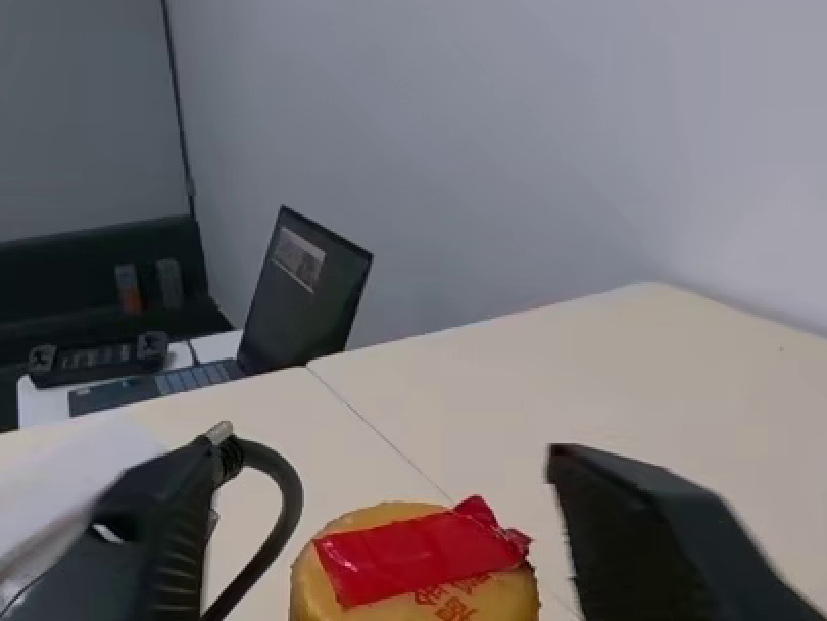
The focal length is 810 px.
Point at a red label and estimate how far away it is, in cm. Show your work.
Pixel: (429, 556)
Edges: (335, 596), (528, 545)
Size in pixels = √((528 - 335)² + (596 - 545)²) = 200 px
True size ≈ 2.4 cm
Distance from the camera = focal length × true size / size in pixels = 810 × 2.4 / 200 = 9.7 cm
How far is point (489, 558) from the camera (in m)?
0.094
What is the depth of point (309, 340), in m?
0.928
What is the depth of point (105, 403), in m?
1.031
